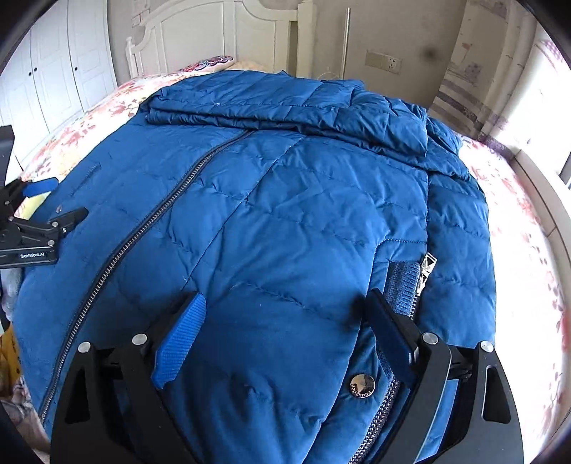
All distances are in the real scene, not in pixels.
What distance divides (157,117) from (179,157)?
0.141 meters

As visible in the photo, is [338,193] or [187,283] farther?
[338,193]

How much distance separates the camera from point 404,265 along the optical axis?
0.126 m

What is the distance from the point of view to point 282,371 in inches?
3.46

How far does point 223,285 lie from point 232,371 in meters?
0.047

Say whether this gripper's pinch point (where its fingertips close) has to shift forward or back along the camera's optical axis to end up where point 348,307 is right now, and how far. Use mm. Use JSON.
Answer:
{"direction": "back", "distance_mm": 21}

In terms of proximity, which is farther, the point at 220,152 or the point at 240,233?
the point at 220,152

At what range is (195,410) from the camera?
75 mm

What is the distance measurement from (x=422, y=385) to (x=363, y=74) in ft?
3.939

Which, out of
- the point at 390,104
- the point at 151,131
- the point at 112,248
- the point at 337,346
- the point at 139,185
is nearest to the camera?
the point at 337,346

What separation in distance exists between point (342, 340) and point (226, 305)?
2.43 inches

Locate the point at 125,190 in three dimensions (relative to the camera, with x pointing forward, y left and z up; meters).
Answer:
(0.168, 0.153, 0.044)

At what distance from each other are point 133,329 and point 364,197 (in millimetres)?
175

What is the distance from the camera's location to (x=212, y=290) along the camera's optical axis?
0.113m

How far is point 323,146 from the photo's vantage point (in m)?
0.191

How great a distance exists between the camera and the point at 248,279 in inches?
4.58

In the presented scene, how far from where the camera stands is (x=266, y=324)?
102mm

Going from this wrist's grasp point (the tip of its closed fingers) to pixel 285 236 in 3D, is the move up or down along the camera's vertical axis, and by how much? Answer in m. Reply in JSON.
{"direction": "up", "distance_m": 0.036}

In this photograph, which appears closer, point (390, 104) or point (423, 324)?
point (423, 324)

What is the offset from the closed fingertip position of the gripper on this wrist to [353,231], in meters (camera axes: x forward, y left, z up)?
(0.007, -0.043, 0.040)

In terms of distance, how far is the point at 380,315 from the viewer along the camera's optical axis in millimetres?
89

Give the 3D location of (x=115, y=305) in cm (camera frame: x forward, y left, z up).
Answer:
(10.0, 10.3, -4.2)

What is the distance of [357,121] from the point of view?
18.8 cm

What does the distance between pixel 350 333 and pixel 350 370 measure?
0.064 ft

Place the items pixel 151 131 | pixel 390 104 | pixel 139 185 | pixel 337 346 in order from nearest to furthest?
1. pixel 337 346
2. pixel 139 185
3. pixel 390 104
4. pixel 151 131

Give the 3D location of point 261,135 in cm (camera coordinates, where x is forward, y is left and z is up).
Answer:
(20.7, 2.4, 10.2)

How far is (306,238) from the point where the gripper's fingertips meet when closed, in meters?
0.037
